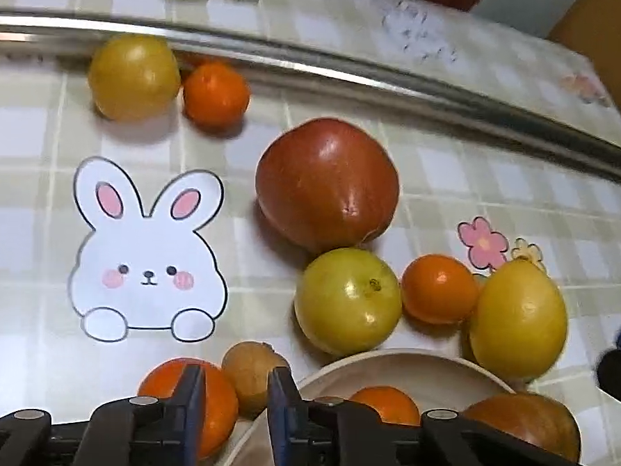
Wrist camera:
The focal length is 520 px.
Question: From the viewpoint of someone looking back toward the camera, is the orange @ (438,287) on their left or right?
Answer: Left

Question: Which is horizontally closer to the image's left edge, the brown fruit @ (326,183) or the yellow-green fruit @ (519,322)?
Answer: The brown fruit

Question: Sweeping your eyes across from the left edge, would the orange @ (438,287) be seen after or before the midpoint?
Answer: After

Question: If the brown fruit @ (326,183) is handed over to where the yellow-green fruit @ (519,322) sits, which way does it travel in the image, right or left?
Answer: Right

